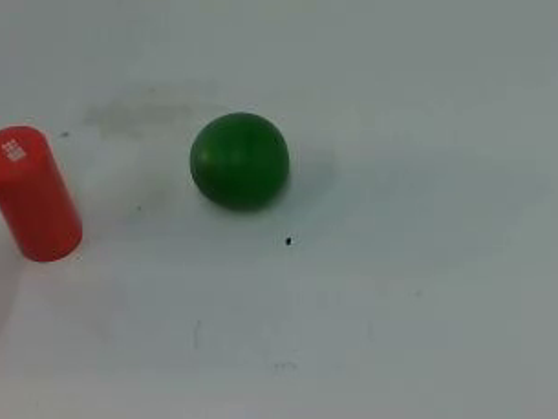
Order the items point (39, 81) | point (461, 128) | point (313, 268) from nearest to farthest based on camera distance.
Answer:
1. point (313, 268)
2. point (461, 128)
3. point (39, 81)

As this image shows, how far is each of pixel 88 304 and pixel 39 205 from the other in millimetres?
47

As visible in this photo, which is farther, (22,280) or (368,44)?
(368,44)

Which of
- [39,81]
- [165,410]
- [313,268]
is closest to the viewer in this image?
[165,410]

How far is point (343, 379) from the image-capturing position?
17.48 inches

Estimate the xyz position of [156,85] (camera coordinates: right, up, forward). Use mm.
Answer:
(-62, 63, 569)

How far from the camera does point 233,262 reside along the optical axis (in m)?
0.489

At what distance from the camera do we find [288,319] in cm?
46.6

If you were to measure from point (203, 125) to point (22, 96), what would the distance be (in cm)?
9.7

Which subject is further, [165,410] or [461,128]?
[461,128]

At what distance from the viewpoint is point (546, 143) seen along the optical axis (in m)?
0.516

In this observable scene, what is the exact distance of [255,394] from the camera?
444mm

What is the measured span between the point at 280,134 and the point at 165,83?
0.314 feet

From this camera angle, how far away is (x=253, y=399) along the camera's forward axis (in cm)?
44.3

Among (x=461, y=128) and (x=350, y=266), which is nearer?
(x=350, y=266)

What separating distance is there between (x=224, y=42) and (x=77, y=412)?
222mm

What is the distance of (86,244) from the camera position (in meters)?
0.505

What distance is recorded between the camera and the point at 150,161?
0.535m

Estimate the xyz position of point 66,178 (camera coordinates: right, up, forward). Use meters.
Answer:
(-0.100, 0.015, 0.533)

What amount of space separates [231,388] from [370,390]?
5.6cm

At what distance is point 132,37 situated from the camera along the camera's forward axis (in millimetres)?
595

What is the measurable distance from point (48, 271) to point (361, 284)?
0.453 feet

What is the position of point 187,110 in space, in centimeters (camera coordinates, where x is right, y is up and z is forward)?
(-4.5, 4.9, 55.4)
